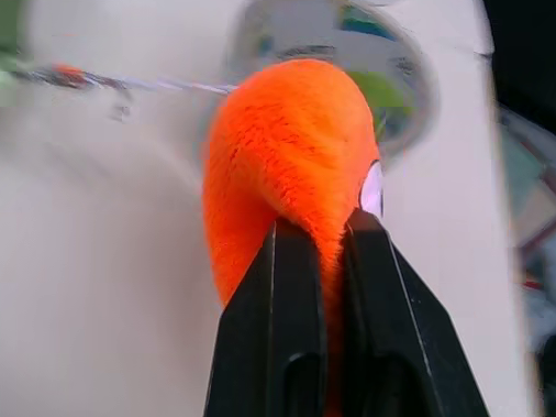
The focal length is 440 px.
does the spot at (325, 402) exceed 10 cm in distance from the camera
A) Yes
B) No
B
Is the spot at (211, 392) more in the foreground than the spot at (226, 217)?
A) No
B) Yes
B
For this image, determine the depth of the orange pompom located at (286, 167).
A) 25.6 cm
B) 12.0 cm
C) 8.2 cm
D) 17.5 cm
C
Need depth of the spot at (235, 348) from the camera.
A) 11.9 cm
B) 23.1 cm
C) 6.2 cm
C
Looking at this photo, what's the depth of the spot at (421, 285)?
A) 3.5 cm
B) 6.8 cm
B
